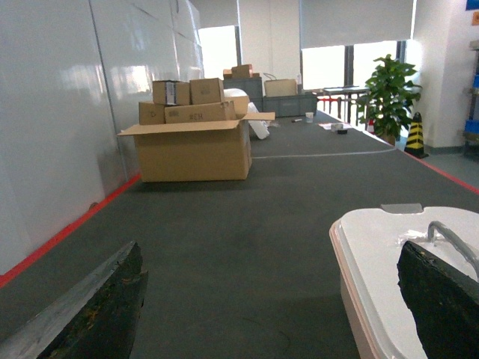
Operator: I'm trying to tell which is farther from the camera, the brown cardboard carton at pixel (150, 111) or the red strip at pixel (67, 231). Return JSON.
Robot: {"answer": "brown cardboard carton"}
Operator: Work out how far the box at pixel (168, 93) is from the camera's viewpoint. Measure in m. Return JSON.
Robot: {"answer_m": 1.23}
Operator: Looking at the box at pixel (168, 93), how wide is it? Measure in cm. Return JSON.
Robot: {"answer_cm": 9}
